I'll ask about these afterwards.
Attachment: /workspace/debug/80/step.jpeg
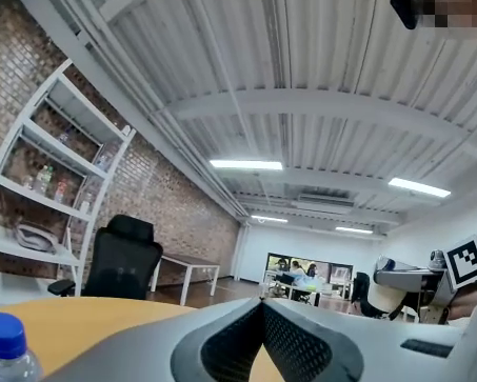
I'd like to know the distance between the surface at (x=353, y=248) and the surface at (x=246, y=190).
13.4ft
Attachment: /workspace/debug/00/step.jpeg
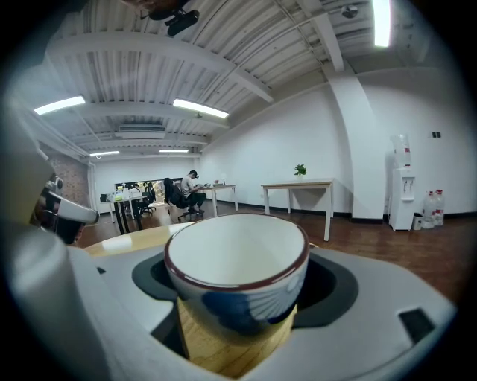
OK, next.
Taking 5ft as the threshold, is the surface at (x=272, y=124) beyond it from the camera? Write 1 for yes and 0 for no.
1
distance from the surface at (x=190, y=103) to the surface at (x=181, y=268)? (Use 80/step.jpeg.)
10.6ft
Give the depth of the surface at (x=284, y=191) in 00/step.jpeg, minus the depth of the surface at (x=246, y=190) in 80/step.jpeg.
-7.6ft
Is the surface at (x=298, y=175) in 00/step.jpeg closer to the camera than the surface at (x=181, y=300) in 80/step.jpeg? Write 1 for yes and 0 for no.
1
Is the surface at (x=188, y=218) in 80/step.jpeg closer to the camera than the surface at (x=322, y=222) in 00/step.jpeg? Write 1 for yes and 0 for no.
0
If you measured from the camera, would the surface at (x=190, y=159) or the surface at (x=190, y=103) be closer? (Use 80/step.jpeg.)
The surface at (x=190, y=103)
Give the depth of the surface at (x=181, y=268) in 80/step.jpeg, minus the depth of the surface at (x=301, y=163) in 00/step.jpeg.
3.8ft
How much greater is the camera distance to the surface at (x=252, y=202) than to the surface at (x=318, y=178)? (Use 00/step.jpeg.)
4.9ft
